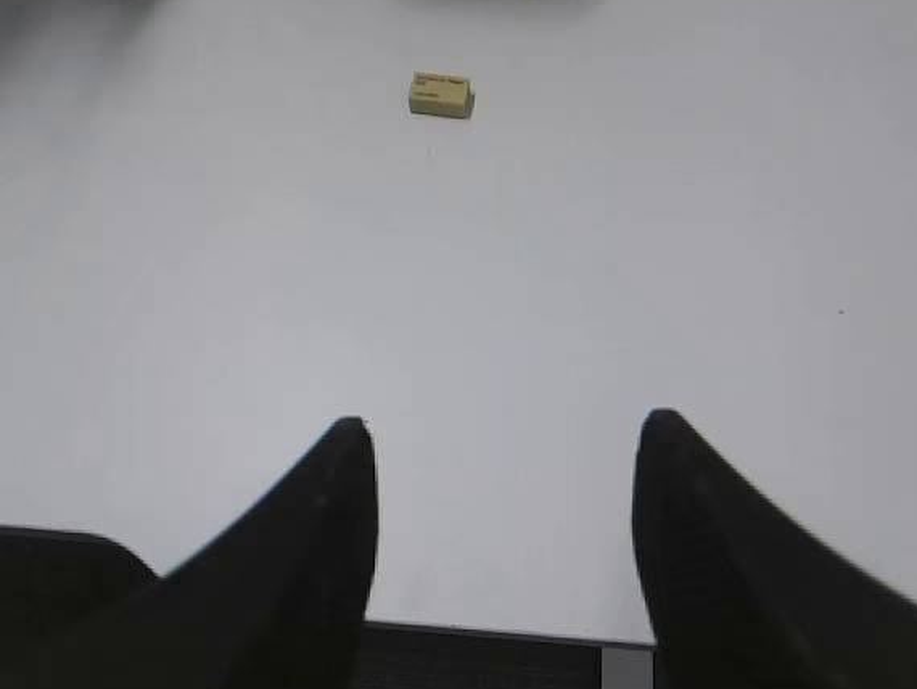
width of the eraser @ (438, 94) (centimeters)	2.2
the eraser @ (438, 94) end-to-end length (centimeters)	3.4
